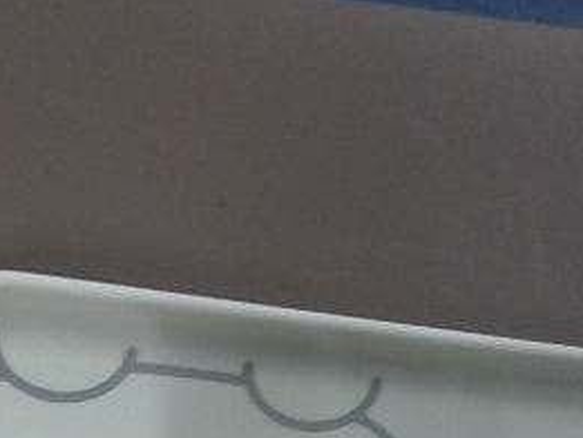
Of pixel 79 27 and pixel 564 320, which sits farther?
pixel 564 320

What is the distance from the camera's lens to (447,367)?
0.237 metres

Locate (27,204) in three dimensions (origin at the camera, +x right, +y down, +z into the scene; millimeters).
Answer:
(-56, -3, 219)

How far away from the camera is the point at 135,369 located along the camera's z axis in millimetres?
218

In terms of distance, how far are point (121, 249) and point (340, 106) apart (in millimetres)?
60

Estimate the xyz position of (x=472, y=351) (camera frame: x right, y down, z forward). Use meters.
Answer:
(0.040, 0.029, 0.234)

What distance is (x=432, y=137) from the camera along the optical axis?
24.8 cm

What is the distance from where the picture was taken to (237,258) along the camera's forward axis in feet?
0.755

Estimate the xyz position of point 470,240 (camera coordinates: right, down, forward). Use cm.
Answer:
(4.1, 0.5, 24.6)

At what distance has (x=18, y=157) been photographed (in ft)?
0.720

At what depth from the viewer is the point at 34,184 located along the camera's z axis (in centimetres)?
22.0

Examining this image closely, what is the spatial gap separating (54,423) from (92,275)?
0.033m

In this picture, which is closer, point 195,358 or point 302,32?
point 195,358

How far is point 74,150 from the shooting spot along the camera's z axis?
8.79 inches

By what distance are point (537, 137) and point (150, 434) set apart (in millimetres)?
114

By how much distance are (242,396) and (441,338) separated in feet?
0.147

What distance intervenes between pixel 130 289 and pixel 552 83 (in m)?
0.114

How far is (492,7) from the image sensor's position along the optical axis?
0.256 m

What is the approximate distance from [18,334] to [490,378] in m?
0.106

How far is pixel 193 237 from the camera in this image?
0.228m

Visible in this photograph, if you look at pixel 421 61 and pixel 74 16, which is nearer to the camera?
pixel 74 16
